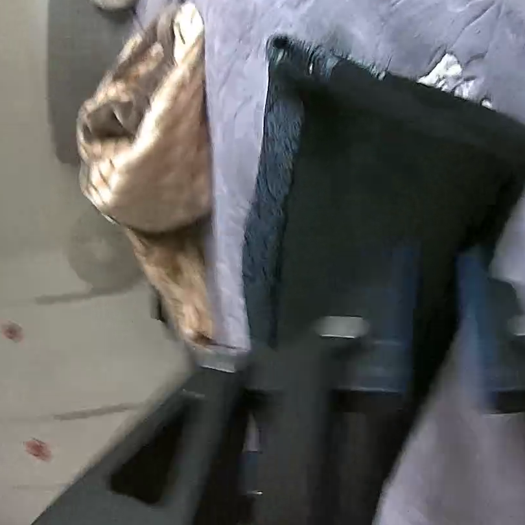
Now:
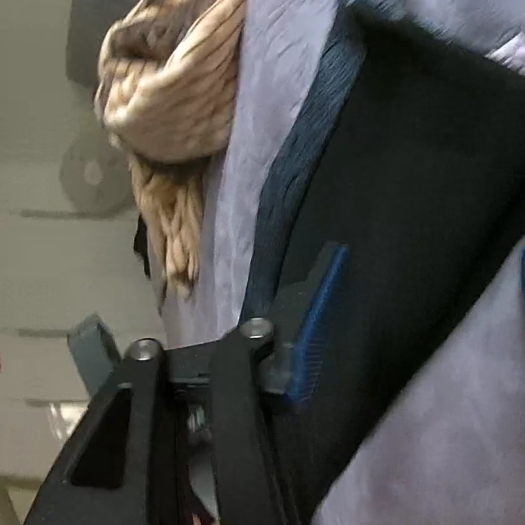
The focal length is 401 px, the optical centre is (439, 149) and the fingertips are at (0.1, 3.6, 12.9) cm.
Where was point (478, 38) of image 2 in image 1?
[409, 64]
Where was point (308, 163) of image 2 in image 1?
[275, 223]
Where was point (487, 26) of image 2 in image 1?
[416, 50]
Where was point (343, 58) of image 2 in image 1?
[284, 114]
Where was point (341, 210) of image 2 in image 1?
[316, 266]
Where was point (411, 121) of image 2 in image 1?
[355, 168]
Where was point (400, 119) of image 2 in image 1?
[345, 168]
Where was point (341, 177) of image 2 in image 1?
[304, 234]
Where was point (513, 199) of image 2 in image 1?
[464, 234]
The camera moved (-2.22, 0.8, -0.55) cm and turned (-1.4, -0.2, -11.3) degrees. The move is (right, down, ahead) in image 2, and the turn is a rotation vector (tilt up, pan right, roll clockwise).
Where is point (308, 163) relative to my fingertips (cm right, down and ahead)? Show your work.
Same point in image 1: (275, 223)
Lens distortion: too large to triangulate
Depth: about 20.6 cm
Right of the camera: about -7.0 cm
Down from the camera: about 0.8 cm
Offset = (right, down, depth) - fingertips = (-7.0, 0.8, 20.6) - (0.1, 3.6, 12.9) = (-7.1, -2.8, 7.7) cm
Between the fingers? no
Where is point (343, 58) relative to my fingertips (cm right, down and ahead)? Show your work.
Same point in image 1: (284, 114)
Lens distortion: too large to triangulate
Depth: about 19.4 cm
Right of the camera: about -4.8 cm
Down from the camera: about -4.6 cm
Offset = (right, down, depth) - fingertips = (-4.8, -4.6, 19.4) - (0.1, 3.6, 12.9) = (-4.9, -8.2, 6.5) cm
Between the fingers? no
